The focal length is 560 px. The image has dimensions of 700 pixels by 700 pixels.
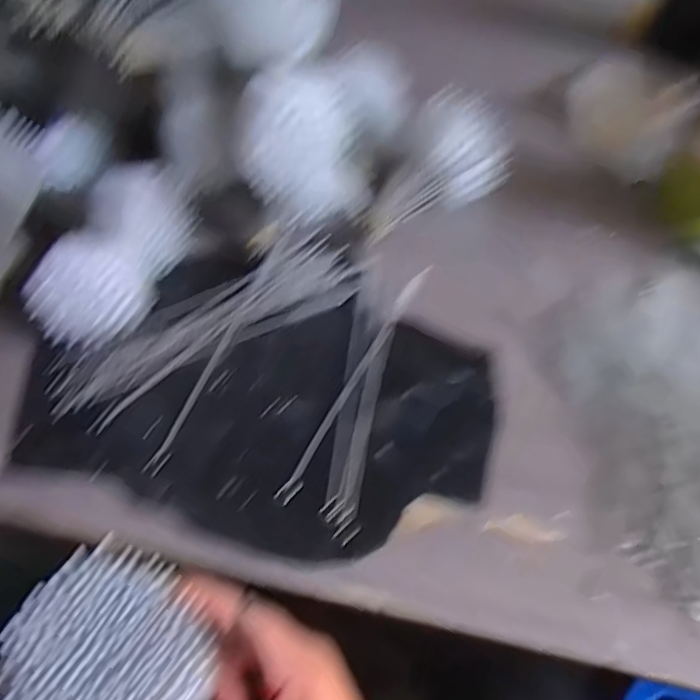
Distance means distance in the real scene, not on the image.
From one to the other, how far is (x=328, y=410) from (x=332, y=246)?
16.2 centimetres

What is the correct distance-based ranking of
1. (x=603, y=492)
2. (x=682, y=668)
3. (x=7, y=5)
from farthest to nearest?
1. (x=7, y=5)
2. (x=603, y=492)
3. (x=682, y=668)

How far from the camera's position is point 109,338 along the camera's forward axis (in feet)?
1.574

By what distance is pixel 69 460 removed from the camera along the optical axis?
0.428m

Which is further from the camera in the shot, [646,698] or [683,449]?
[646,698]

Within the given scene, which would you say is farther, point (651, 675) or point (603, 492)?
point (603, 492)

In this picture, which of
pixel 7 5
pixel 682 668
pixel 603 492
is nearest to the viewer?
pixel 682 668

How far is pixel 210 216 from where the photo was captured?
0.534 metres

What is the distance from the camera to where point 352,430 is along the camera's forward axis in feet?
1.441

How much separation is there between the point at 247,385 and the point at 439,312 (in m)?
0.177

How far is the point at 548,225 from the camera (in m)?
0.552

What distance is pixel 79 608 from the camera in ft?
0.906

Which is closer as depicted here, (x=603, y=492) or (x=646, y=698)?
(x=603, y=492)

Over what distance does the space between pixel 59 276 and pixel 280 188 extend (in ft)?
0.613

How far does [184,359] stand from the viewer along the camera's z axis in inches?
18.50

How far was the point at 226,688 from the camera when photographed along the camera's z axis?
29.0 cm

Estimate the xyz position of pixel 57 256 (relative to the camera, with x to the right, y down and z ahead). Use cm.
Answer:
(-23.2, -7.5, 44.6)

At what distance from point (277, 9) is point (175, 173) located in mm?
176

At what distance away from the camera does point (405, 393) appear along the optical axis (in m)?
0.457

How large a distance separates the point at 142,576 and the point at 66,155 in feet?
1.362

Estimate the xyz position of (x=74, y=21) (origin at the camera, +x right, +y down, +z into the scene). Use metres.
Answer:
(-0.231, -0.275, 0.471)

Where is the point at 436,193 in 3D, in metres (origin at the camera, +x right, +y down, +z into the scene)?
(0.085, -0.154, 0.552)

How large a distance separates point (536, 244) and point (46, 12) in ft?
1.535
